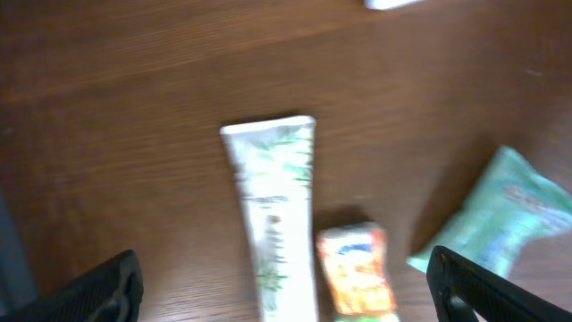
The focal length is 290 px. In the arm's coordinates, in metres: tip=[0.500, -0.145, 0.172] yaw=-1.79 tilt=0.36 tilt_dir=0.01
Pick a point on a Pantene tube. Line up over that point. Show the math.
Pantene tube: at (269, 144)
Spot straight below the gripper: (301, 182)
Gap right in the image ≈ -0.028 m
Gap up in the image ≈ 0.032 m
Image right, in the arm's axes = (cos(yaw), sin(yaw)) = (cos(-1.79), sin(-1.79)) = (-0.217, -0.976)
Image up, in the arm's axes = (-sin(yaw), cos(yaw)) = (0.976, -0.217)
Move = gap right × image right + gap up × image up = -0.028 × (-0.217, -0.976) + 0.032 × (0.976, -0.217) = (0.037, 0.020) m
Goal = tip + move = (0.500, -0.145) + (0.037, 0.020) = (0.537, -0.125) m
Distance to move = √(0.037² + 0.020²) = 0.042 m
Lined up before moving (within 0.02 m)? 0.042 ≥ 0.02, so no
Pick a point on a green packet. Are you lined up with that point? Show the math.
Green packet: at (515, 211)
Spot straight below the gripper: (301, 182)
Gap right in the image ≈ 0.169 m
Gap up in the image ≈ -0.018 m
Image right, in the arm's axes = (cos(yaw), sin(yaw)) = (cos(-1.79), sin(-1.79)) = (-0.217, -0.976)
Image up, in the arm's axes = (-sin(yaw), cos(yaw)) = (0.976, -0.217)
Move = gap right × image right + gap up × image up = 0.169 × (-0.217, -0.976) + (-0.018) × (0.976, -0.217) = (-0.054, -0.161) m
Goal = tip + move = (0.500, -0.145) + (-0.054, -0.161) = (0.446, -0.306) m
Distance to move = √((-0.054)² + (-0.161)²) = 0.170 m
Lined up (within 0.02 m)? 0.170 ≥ 0.02, so no
